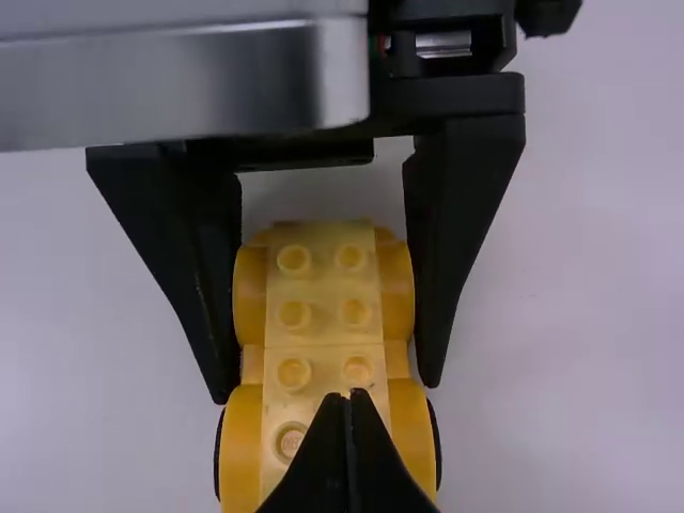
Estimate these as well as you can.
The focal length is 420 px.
How far away does the black wheel near <433, 417> sit from the point where this was shot (centimeters)? Answer in a sentence.
The black wheel near <433, 417> sits about 11.4 cm away.

Figure out whether the black wheel near <433, 417> lies left or right of the hand. Tell me briefly.
Right, as far as I can tell.

In the camera on the hand, the black wheel near <433, 417> is how much up or down from the gripper center line (centimeters)? Tell me briefly.
About 1.5 cm down.

